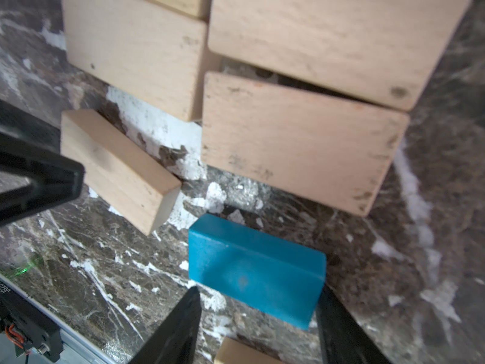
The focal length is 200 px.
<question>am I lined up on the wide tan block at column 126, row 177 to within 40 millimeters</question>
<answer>No</answer>
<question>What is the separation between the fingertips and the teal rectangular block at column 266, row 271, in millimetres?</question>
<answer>20 millimeters</answer>
